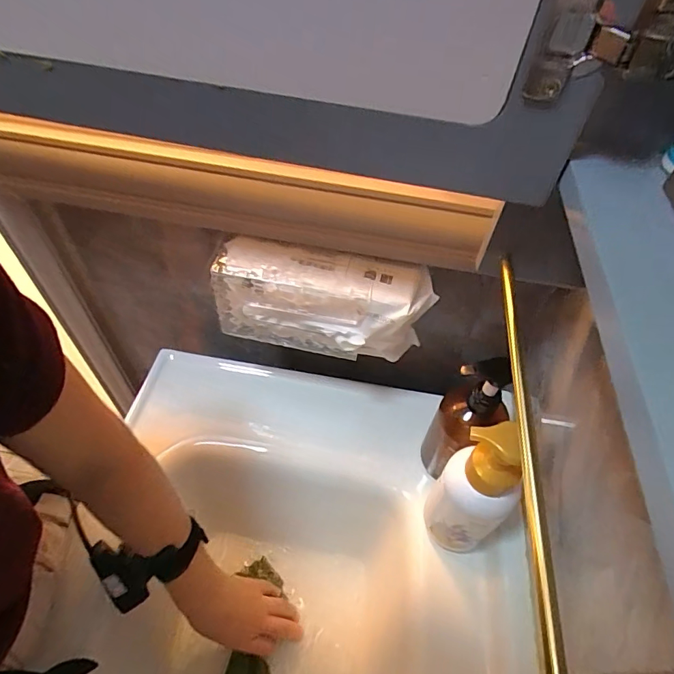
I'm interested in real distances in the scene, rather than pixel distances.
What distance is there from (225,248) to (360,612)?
1.557 feet

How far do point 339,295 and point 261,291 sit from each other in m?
0.084

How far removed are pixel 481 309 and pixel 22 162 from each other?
56.3 centimetres

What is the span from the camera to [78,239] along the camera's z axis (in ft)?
1.986

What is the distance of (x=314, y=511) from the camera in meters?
0.603

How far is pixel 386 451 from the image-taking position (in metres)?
0.616

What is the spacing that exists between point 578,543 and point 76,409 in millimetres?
425

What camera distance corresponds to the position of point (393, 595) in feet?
1.789

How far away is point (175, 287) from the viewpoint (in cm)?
64.9

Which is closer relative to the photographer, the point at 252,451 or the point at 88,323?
the point at 252,451

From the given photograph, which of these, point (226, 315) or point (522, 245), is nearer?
point (522, 245)

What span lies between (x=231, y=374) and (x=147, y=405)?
0.129 m

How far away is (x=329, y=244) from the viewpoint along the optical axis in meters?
0.488

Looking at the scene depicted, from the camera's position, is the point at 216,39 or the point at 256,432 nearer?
the point at 216,39

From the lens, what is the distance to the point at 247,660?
0.533 m

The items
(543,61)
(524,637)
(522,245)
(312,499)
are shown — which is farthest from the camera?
(312,499)

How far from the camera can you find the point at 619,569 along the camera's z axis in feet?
1.072

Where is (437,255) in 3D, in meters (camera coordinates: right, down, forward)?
(0.107, -0.087, 0.472)

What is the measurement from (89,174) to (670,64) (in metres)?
0.520

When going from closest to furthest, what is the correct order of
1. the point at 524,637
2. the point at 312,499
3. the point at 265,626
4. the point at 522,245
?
the point at 522,245, the point at 524,637, the point at 265,626, the point at 312,499

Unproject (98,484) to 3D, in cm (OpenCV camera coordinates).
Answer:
(-20.0, 12.4, 37.1)

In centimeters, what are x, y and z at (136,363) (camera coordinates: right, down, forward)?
(-35.6, 4.7, 78.8)

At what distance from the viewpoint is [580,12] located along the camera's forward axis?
0.234m
